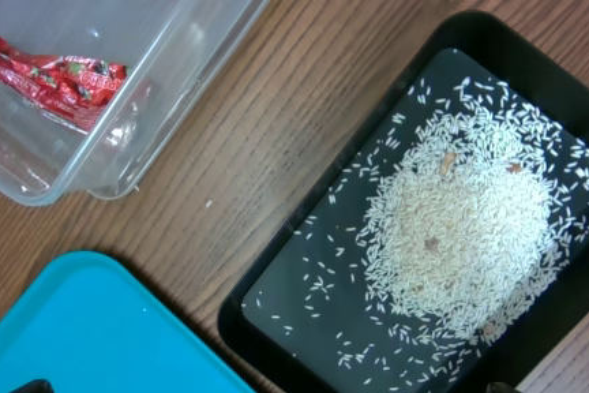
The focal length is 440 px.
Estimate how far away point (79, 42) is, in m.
0.33
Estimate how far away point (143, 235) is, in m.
0.35
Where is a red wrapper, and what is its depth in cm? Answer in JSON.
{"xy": [45, 75], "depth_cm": 31.4}
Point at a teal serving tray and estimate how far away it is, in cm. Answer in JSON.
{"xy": [107, 382], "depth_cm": 37.3}
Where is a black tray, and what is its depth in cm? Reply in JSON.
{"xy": [284, 295], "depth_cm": 34.4}
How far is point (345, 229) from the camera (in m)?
0.33
